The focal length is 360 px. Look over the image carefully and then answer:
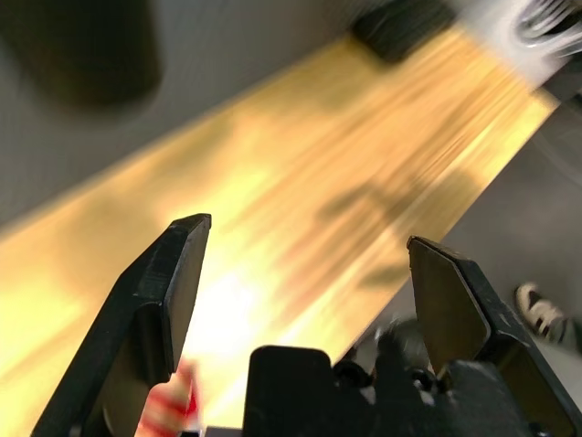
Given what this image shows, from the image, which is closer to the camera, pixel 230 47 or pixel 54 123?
pixel 54 123

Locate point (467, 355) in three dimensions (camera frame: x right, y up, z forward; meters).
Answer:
(0.041, -0.032, 0.084)

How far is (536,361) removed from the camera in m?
0.072

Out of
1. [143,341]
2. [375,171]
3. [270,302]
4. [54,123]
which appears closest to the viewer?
[143,341]

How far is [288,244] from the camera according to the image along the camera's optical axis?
1.229 ft

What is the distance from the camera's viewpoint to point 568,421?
6.3cm

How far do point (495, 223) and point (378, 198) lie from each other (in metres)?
1.044

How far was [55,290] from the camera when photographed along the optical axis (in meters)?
0.321

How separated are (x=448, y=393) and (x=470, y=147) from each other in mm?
491

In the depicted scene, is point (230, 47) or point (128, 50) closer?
point (128, 50)

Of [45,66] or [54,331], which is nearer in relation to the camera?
[45,66]

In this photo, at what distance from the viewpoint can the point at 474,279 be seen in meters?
0.094

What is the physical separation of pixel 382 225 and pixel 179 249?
1.099 ft

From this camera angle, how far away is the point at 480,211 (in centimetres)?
126.8

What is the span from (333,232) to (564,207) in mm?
1375

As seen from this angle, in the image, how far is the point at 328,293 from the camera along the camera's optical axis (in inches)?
14.15

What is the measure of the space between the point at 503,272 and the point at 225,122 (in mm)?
1130

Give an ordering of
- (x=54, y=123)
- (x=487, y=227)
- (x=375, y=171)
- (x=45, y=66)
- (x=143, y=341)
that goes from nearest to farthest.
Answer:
(x=143, y=341)
(x=45, y=66)
(x=54, y=123)
(x=375, y=171)
(x=487, y=227)

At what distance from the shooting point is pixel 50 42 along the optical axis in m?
0.124

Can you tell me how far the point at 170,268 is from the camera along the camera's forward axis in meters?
0.089

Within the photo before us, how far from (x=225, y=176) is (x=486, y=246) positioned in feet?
3.632

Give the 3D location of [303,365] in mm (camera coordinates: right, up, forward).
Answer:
(2, -25, 62)

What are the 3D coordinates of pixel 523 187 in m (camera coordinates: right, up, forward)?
(0.873, 0.115, 1.354)
